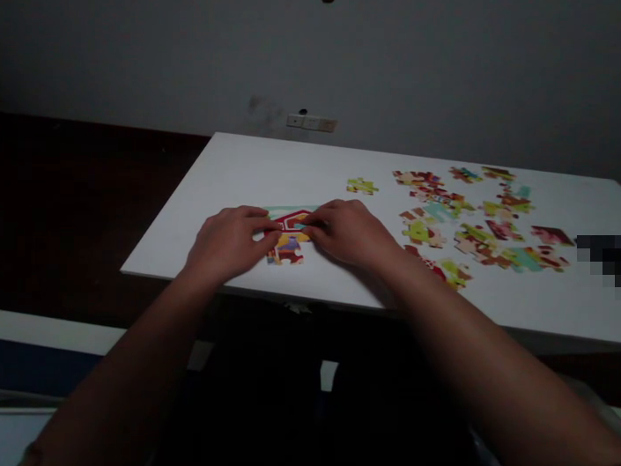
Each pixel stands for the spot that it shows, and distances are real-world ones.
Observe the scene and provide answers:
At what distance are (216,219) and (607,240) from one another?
2.024 ft

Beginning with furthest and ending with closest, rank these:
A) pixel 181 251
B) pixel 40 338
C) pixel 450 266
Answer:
1. pixel 40 338
2. pixel 450 266
3. pixel 181 251

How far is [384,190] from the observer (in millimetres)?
530

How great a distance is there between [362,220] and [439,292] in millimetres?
130

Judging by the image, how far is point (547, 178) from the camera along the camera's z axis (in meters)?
0.657

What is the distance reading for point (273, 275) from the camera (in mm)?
374

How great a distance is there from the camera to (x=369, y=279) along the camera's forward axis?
372mm

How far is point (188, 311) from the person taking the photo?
0.290 metres

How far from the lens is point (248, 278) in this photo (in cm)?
36.5

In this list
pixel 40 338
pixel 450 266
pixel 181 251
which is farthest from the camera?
pixel 40 338

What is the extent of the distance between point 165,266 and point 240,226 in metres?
0.124

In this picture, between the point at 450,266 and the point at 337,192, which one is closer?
the point at 450,266

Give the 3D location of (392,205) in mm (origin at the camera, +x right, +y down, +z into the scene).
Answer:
(141, -67, 507)

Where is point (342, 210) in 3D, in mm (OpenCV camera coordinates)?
(40, -41, 372)

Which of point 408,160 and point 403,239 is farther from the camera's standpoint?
point 408,160

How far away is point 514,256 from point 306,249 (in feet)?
1.053

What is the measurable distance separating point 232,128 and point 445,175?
116.3cm

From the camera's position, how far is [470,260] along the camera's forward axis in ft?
1.499

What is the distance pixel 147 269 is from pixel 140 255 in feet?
0.106

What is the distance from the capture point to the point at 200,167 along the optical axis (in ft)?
1.613

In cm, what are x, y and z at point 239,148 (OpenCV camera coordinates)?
(-15.2, -24.1, 55.0)

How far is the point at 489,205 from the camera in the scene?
55.5 centimetres
